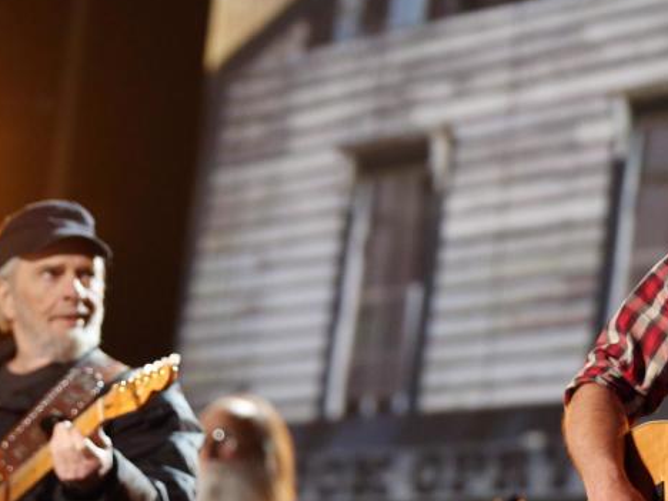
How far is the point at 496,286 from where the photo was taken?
47.2ft

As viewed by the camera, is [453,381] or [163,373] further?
[453,381]

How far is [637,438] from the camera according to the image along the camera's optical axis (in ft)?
22.8

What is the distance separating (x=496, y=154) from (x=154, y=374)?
642 centimetres

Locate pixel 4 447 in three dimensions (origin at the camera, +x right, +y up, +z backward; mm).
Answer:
(-791, -473, -8840)

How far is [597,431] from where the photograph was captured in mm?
6782

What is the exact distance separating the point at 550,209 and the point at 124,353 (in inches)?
86.6

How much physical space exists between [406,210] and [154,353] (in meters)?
1.31

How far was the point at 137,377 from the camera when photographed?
8468mm

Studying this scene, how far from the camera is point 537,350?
547 inches

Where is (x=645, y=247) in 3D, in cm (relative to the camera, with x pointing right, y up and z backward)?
(116, 1, -1368)

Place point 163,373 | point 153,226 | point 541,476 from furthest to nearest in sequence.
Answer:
point 153,226
point 541,476
point 163,373

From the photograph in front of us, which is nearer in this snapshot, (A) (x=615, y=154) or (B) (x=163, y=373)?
(B) (x=163, y=373)

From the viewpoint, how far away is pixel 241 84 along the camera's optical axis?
53.4ft

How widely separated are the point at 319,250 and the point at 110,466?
7.84 metres

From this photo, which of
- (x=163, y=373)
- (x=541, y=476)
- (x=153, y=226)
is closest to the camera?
(x=163, y=373)

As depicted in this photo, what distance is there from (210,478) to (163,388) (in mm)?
5377

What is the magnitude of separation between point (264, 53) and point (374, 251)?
4.02 ft

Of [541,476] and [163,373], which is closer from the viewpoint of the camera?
[163,373]

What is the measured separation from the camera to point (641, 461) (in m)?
6.89

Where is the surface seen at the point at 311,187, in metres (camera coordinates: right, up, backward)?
(-0.09, 0.27, -15.72)

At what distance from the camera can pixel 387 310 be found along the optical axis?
15.1m

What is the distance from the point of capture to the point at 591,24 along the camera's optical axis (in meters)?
14.3
